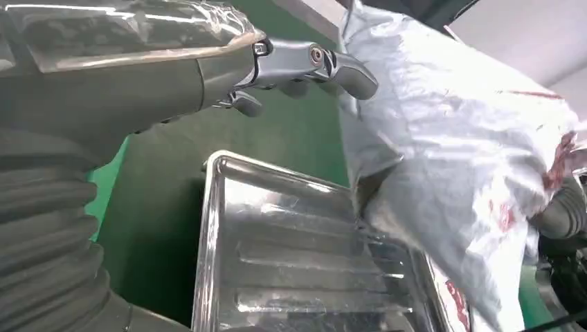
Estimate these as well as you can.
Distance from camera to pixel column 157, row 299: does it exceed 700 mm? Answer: no
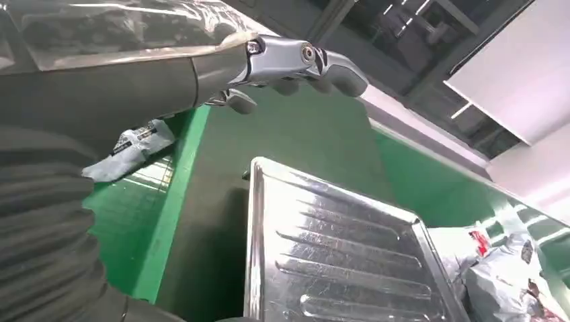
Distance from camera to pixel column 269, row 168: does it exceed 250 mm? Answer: yes
